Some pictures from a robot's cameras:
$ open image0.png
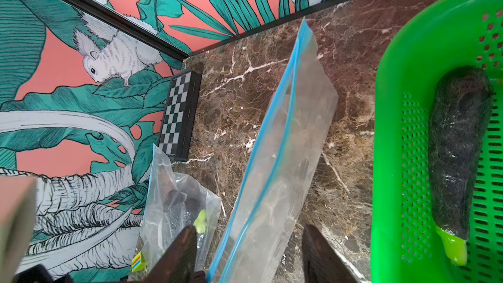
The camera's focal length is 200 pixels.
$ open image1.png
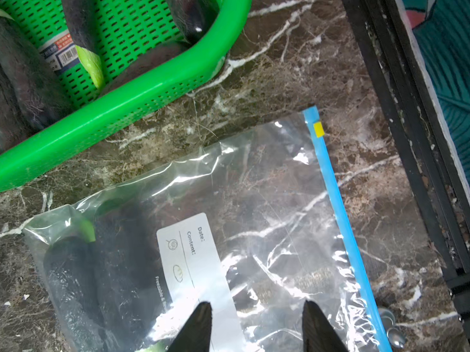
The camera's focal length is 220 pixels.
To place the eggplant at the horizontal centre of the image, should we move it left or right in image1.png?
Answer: right
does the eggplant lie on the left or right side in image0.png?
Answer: right
